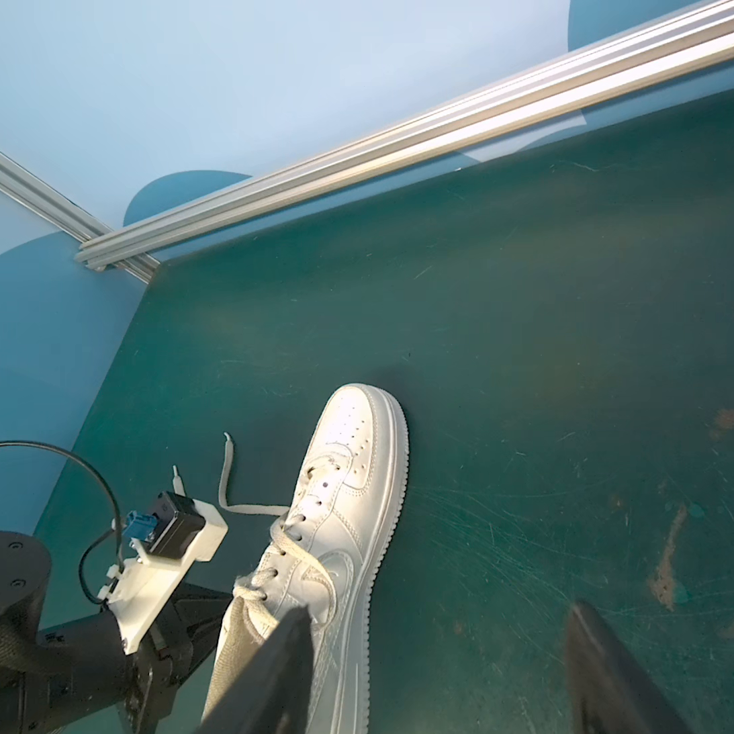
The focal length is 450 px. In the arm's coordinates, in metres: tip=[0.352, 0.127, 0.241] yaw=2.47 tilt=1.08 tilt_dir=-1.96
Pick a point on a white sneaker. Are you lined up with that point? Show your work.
White sneaker: pixel (329, 535)
Spot straight below the gripper: (601, 645)
Offset right in the image ≈ -0.158 m
Offset up in the image ≈ 0.064 m
Image right, in the arm's axes = (cos(yaw), sin(yaw)) = (cos(2.47), sin(2.47)) = (-0.783, 0.622)
Image up, in the arm's axes = (-sin(yaw), cos(yaw)) = (-0.622, -0.783)
Move = offset right × image right + offset up × image up = -0.158 × (-0.783, 0.622) + 0.064 × (-0.622, -0.783) = (0.084, -0.148) m
New position = tip + move = (0.352, 0.127) + (0.084, -0.148) = (0.436, -0.021) m
Distance to move = √(0.084² + (-0.148)²) = 0.170 m
Lined up (within 0.02 m)? 0.170 ≥ 0.02, so no
